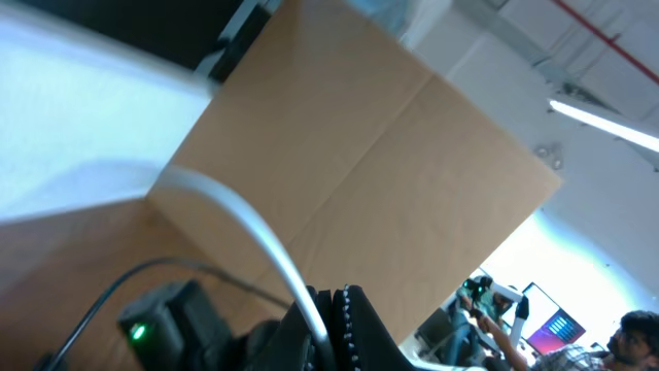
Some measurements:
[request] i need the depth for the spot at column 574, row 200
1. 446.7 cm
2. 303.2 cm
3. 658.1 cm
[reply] 2. 303.2 cm
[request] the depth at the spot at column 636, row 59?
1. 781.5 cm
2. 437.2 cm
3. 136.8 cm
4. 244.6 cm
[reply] 4. 244.6 cm
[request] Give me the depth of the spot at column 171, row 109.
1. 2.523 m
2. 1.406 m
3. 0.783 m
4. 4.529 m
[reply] 3. 0.783 m
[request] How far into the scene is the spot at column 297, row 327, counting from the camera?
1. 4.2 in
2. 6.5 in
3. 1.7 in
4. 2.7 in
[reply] 4. 2.7 in
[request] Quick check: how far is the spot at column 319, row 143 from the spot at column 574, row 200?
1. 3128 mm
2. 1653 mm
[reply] 1. 3128 mm
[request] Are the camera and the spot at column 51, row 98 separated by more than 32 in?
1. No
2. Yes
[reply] 1. No
